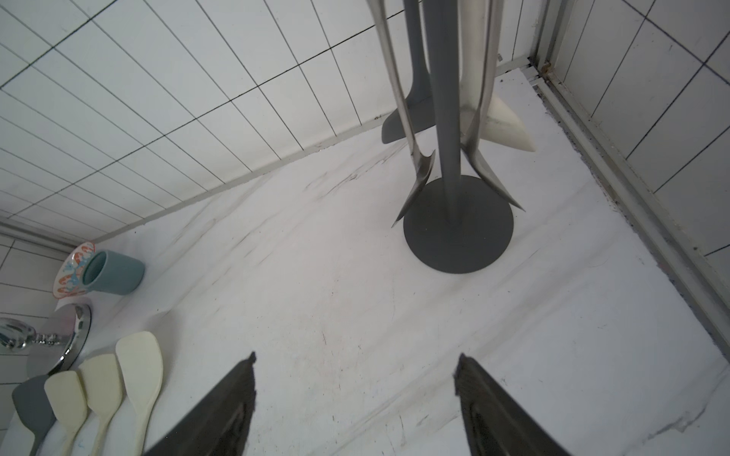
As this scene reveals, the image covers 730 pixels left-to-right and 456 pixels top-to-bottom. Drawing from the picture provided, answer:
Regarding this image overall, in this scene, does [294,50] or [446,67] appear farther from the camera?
[294,50]

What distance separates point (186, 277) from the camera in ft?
1.633

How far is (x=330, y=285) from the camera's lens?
38.2cm

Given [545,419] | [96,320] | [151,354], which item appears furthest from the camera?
[96,320]

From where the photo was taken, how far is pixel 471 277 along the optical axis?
319mm

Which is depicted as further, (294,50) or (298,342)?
(294,50)

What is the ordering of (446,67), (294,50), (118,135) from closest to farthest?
(446,67), (294,50), (118,135)

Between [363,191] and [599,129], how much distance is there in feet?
1.187

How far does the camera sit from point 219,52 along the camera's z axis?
0.380 metres

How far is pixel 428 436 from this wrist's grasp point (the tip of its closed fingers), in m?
0.249

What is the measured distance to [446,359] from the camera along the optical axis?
294 mm

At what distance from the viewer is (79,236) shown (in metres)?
0.695

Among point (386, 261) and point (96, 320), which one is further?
point (96, 320)

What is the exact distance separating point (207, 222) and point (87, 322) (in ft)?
1.070

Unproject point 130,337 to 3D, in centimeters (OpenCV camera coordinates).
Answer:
(-36.9, 16.9, 42.0)

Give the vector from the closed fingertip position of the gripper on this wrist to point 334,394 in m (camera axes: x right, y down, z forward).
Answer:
(-0.026, 0.145, 0.226)

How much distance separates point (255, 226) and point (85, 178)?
0.397 metres

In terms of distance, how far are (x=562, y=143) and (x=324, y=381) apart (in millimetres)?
434

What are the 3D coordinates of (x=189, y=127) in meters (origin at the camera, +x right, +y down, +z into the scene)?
(-0.307, -0.174, 0.474)

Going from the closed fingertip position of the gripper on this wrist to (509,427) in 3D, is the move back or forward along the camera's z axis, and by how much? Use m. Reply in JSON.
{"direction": "back", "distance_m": 0.031}

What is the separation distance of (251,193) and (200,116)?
15.3 cm

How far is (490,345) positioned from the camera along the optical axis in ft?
0.933

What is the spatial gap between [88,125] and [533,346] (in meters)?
0.738

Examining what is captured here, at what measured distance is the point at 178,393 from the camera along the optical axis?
403 millimetres

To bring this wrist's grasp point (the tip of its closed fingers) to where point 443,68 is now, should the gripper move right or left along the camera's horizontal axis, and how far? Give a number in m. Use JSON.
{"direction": "right", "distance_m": 0.056}

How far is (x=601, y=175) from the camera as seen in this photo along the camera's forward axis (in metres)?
0.323

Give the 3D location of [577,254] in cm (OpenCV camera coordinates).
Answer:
(25.2, 2.8, 28.9)
